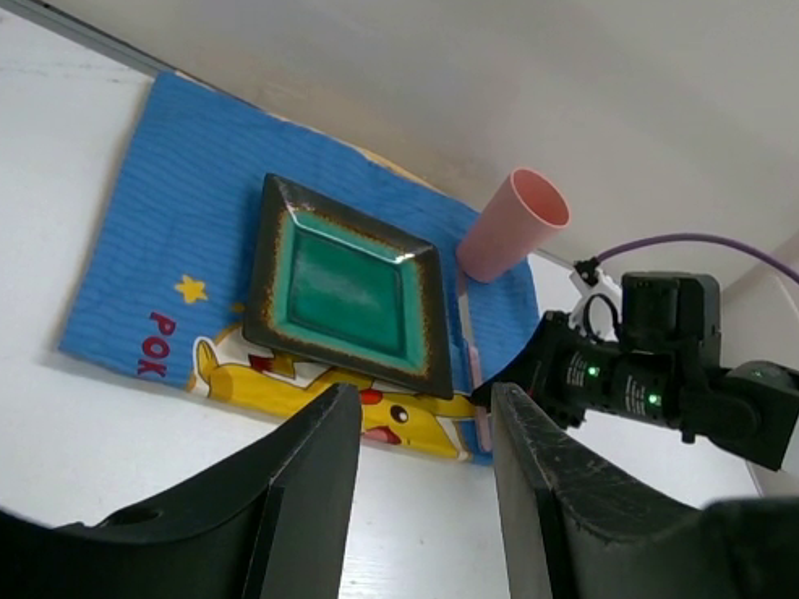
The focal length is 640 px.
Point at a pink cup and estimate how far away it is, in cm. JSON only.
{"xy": [527, 211], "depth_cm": 67.4}
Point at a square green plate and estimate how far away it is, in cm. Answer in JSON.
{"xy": [347, 295], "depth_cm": 61.0}
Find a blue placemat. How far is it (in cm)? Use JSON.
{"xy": [162, 290], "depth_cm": 49.7}
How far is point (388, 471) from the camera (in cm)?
53.3
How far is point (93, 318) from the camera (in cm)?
44.5
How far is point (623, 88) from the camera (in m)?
0.754
